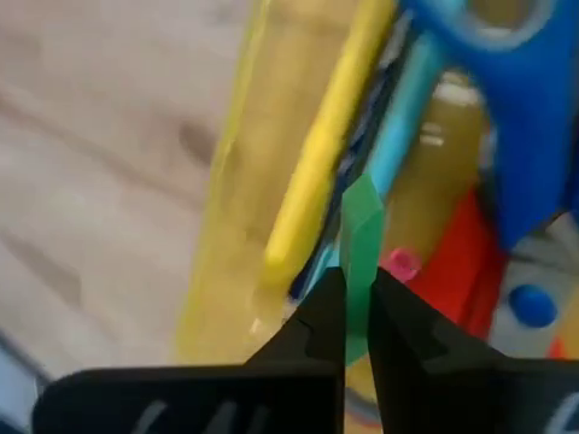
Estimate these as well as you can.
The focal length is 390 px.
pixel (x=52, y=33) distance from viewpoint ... 18.8 cm
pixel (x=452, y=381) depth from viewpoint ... 4.6 cm
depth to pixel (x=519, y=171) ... 8.4 cm
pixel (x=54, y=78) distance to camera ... 19.8 cm
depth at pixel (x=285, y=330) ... 6.9 cm
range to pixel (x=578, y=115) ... 7.9 cm
